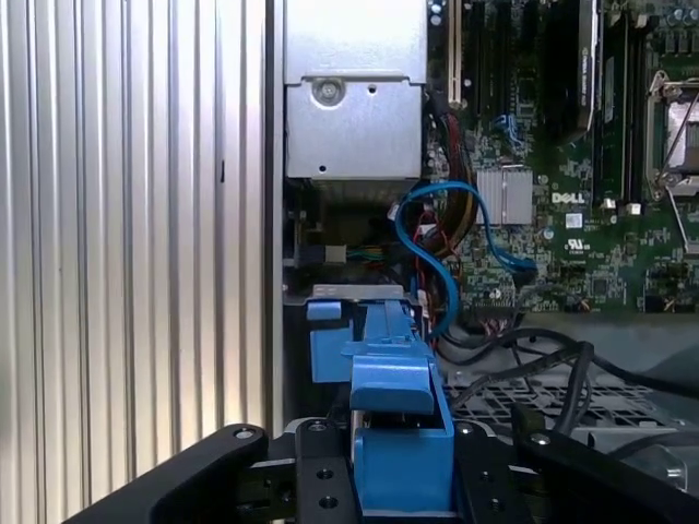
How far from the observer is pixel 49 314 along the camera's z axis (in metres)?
0.36

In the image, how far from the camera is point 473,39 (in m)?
0.34

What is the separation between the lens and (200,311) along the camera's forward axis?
1.186 ft

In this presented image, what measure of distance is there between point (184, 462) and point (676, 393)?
1.052 feet

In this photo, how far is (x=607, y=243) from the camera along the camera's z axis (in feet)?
1.14

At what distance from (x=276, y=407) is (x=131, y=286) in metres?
0.23

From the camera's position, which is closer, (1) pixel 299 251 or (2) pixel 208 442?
(2) pixel 208 442

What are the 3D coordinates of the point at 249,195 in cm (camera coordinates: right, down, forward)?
(-8.3, -6.0, 36.2)

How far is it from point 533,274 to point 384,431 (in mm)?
279

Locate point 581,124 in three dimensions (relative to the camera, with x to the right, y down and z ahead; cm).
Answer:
(15.1, -9.3, 27.9)

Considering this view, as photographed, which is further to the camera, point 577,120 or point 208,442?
point 577,120

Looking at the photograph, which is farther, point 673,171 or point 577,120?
point 673,171

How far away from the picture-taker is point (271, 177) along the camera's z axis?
0.20 m

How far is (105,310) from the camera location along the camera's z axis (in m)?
0.36

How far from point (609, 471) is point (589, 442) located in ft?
0.70

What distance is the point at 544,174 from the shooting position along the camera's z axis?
1.124ft

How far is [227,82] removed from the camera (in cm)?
35.9

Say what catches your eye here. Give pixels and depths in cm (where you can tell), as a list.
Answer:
- loose blue cable (449, 288)
- blue carrier (400, 430): 10.5 cm
